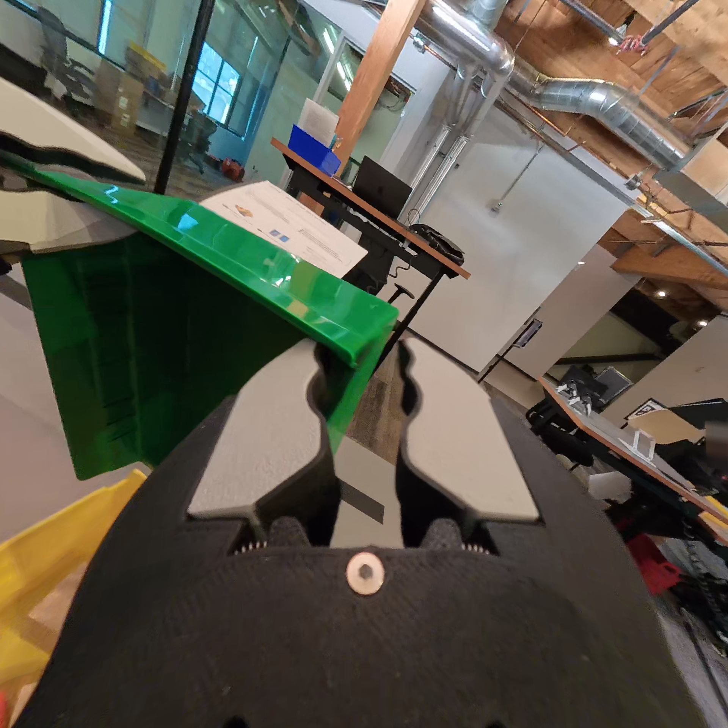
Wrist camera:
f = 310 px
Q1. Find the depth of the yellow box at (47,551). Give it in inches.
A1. 12.3 inches from the camera.

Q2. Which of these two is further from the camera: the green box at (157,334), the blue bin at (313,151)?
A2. The blue bin is the more distant one.

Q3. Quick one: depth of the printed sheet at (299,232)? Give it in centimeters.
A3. The camera is 63.8 centimeters from the printed sheet at (299,232).

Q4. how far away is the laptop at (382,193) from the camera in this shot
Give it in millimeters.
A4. I'd say 1745 millimeters.

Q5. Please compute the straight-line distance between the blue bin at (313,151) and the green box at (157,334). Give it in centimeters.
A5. The distance is about 164.7 centimeters.

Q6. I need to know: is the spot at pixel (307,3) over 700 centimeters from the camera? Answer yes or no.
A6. no

